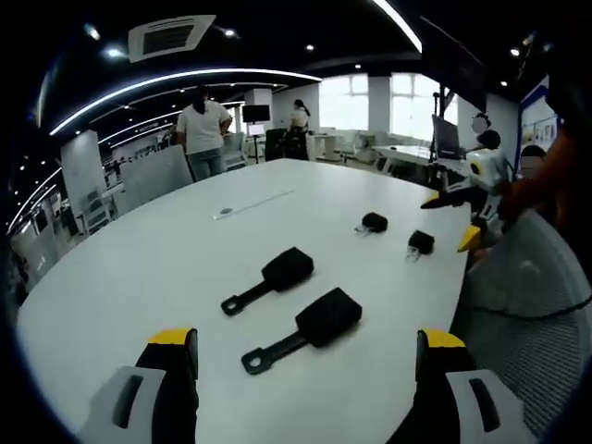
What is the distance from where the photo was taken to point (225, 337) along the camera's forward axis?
0.731ft

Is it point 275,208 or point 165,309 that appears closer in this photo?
point 165,309

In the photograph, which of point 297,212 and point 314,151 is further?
point 314,151

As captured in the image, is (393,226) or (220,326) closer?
(220,326)

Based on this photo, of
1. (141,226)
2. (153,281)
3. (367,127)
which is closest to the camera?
(153,281)

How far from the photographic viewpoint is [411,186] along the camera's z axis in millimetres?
724

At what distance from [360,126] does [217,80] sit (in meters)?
4.315

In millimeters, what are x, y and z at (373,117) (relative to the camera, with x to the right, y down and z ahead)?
(1778, -3136, 4237)

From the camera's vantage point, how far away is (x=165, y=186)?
97.4 cm

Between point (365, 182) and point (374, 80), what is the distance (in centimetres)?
512.1

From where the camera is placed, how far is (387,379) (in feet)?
0.544

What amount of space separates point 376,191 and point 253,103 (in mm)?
6689

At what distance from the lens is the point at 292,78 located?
182.53 inches

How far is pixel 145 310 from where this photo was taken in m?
0.241

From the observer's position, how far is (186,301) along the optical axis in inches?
10.62

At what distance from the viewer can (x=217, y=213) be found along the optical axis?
0.551 m

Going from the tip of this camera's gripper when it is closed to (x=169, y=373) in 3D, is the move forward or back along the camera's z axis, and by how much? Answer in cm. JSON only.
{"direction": "back", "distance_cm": 6.4}

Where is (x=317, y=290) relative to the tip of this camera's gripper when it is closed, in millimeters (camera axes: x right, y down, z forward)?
(15, 25, 176)

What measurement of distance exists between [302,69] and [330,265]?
6.151m

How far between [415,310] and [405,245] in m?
0.169

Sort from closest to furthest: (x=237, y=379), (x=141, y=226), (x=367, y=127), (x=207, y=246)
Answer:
(x=237, y=379)
(x=207, y=246)
(x=141, y=226)
(x=367, y=127)

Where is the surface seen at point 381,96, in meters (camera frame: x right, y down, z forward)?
(1.952, -3.588, 3.813)

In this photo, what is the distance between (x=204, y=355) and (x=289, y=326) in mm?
122

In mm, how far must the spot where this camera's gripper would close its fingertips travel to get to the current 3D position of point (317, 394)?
121

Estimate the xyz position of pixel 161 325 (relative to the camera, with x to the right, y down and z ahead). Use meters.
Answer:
(-0.227, 0.140, 0.223)

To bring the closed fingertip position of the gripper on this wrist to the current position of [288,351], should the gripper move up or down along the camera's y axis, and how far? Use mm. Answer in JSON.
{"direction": "down", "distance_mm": 81}

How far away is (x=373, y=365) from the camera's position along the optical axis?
184 mm
